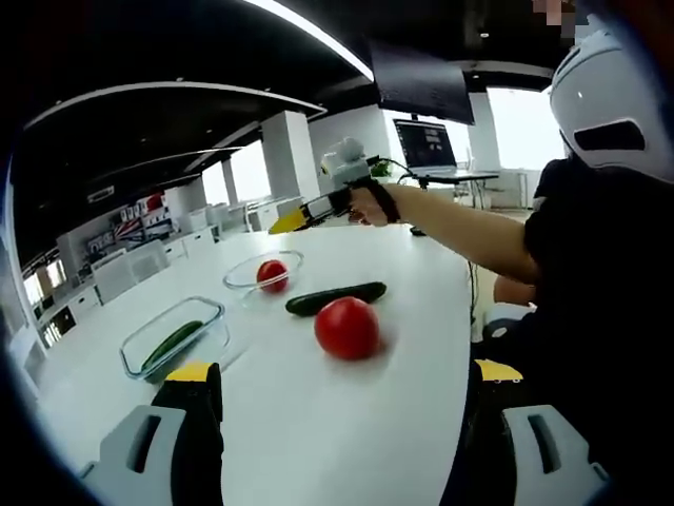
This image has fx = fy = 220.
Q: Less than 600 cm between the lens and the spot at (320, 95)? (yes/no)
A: yes
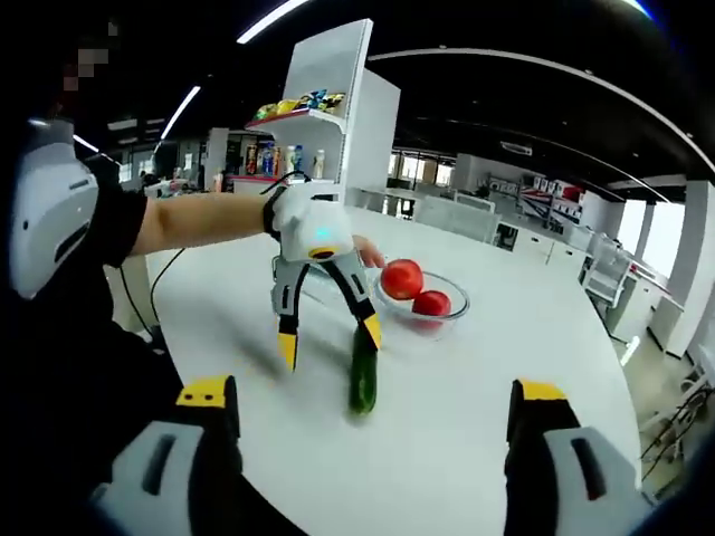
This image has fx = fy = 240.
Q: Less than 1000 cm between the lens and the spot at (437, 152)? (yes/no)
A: yes
